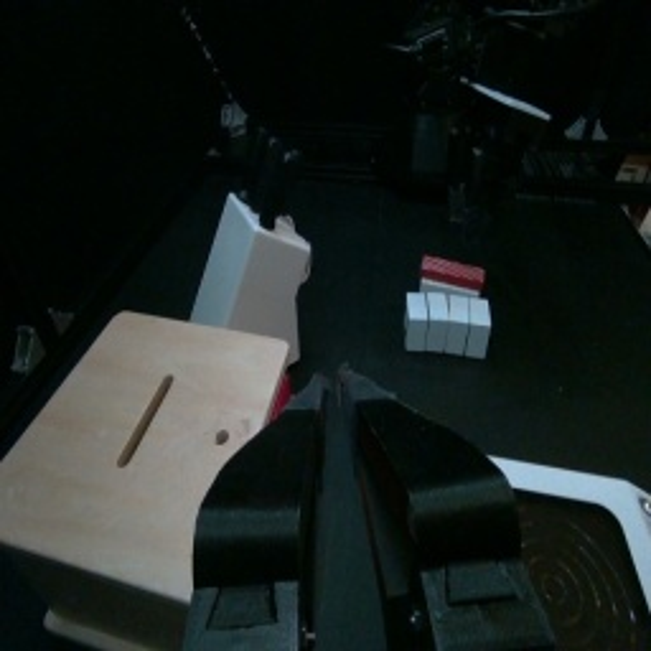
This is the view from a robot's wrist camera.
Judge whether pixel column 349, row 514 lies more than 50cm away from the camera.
No
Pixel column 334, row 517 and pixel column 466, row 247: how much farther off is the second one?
27.7cm
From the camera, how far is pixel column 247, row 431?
27.5cm
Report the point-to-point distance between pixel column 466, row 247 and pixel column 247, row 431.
47.5cm
